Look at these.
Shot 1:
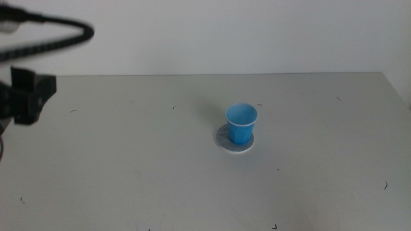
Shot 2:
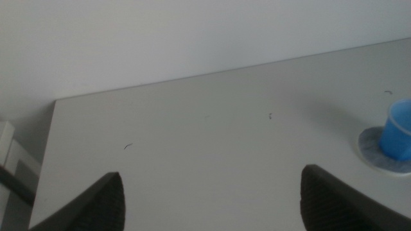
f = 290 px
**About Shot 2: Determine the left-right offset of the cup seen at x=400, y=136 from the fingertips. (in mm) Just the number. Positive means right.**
+267

